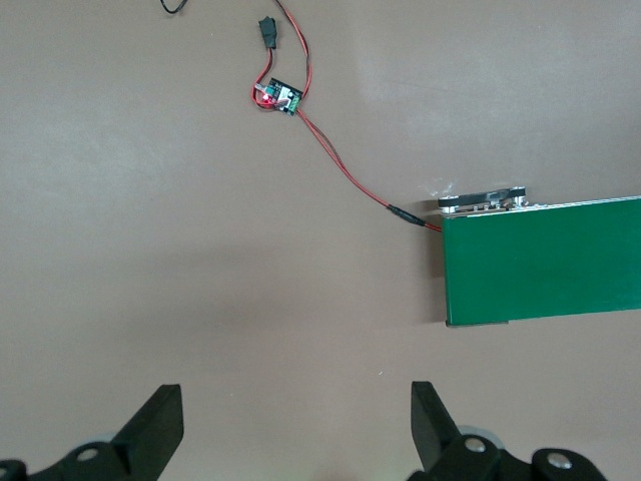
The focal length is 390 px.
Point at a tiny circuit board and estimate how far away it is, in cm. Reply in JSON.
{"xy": [283, 94], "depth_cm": 54.1}
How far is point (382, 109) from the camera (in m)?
0.55
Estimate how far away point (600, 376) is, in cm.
60.5
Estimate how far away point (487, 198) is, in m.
0.51
